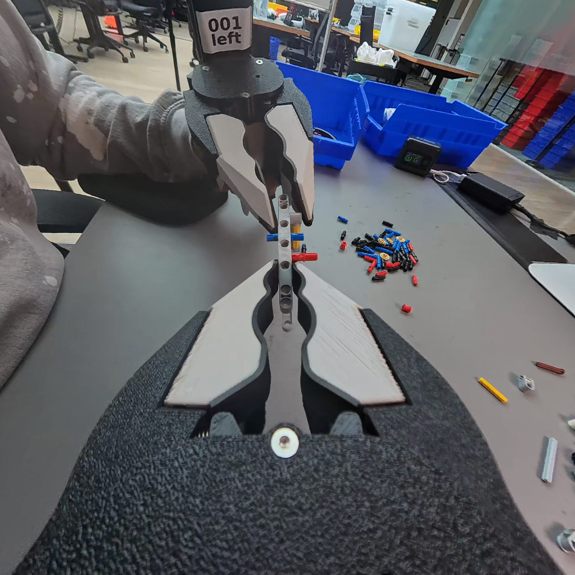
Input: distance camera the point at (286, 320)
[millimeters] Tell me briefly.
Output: The camera is separated from the point at (286, 320) by 129 millimeters.
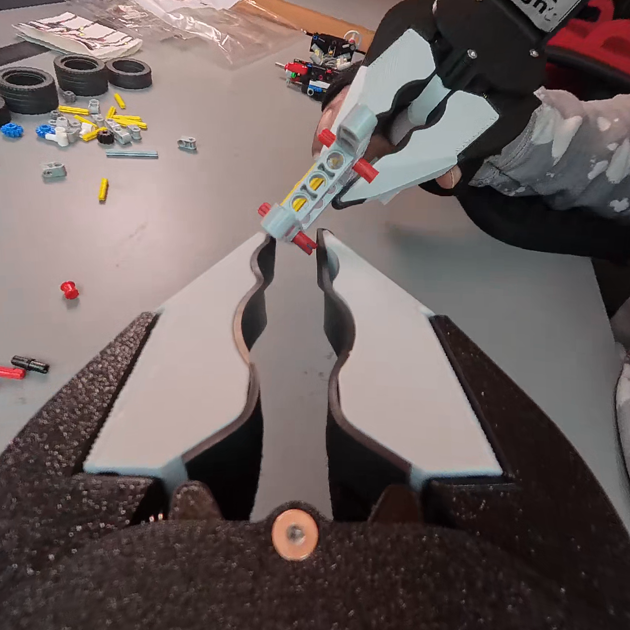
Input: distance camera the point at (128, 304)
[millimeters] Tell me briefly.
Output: The camera is separated from the point at (128, 304) by 229 millimeters.
